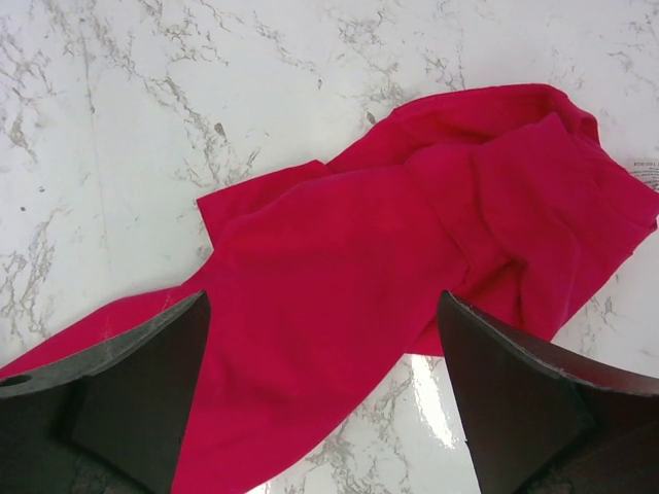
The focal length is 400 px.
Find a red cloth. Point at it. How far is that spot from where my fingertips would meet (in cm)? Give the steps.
Where the fingertips would meet: pixel (322, 304), depth ≈ 14.9 cm
Red cloth: pixel (484, 195), depth ≈ 28.7 cm
Ahead = object depth − fingertip depth = 28.7 − 14.9 = 13.8 cm
Right of the fingertips ≈ 11.4 cm
Down from the fingertips ≈ -5.9 cm
Distance = √(ahead² + right² + down²) = √(13.8² + 11.4² + (-5.9)²) = 18.8 cm
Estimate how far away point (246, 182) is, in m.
0.323
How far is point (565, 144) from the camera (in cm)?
28.0
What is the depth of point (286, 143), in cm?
33.3
